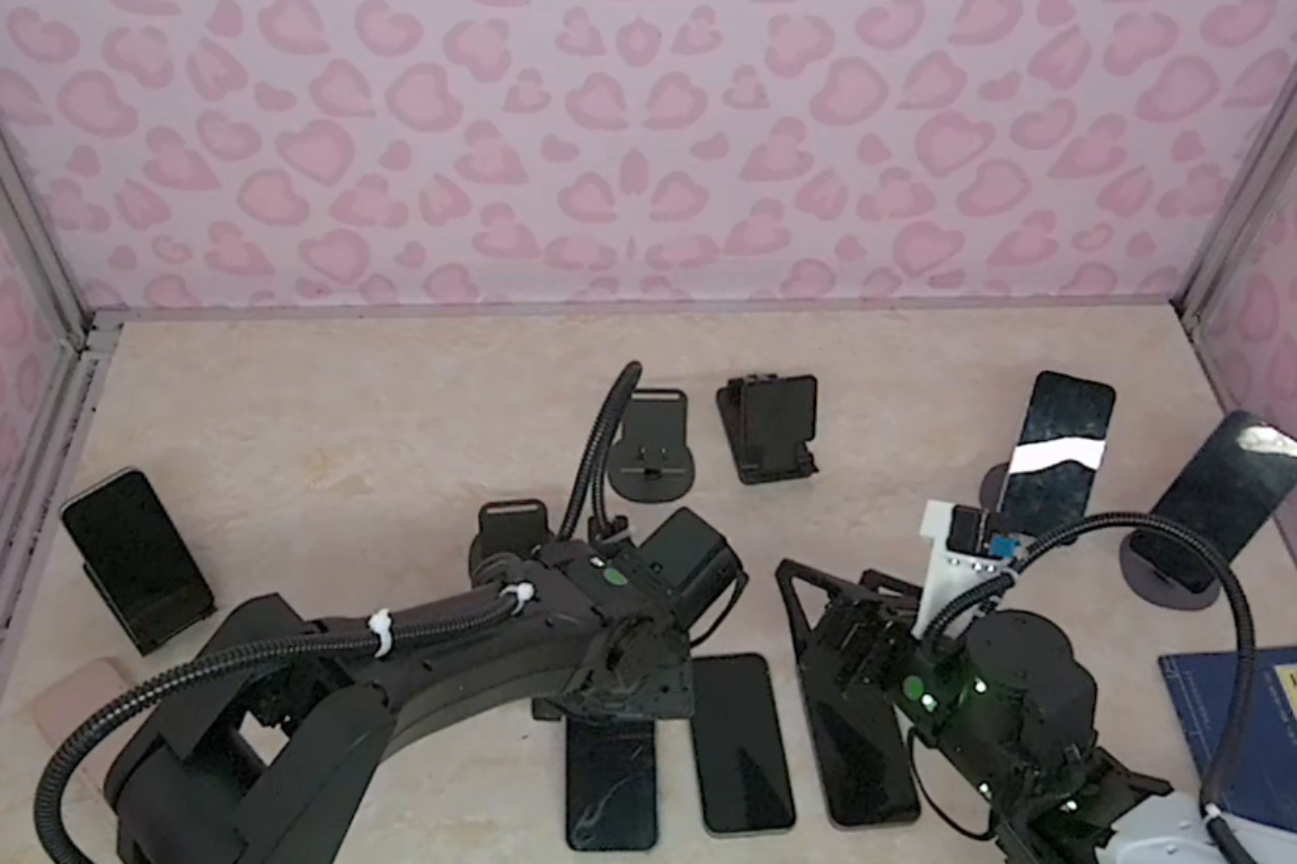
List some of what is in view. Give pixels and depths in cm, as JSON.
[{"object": "black phone", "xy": [740, 735], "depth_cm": 92.9}, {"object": "black phone", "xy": [1231, 486], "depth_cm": 94.2}, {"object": "black phone left side", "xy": [134, 561], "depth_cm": 92.3}, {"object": "round stand", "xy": [1153, 583], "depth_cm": 102.6}, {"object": "black phone", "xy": [1059, 443], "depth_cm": 102.7}]
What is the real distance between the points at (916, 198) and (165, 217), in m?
0.748
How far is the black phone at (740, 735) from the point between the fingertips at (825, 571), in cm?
16.6
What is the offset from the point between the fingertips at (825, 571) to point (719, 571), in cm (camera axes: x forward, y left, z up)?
-9.5, 8.8, 1.3
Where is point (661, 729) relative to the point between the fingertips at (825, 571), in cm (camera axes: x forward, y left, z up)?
6.3, 11.4, -13.3
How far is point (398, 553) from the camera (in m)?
1.040
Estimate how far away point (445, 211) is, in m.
1.171
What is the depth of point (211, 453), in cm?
111.1
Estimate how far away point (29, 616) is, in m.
1.012
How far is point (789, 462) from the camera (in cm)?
108.4
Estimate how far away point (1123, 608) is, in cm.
101.5
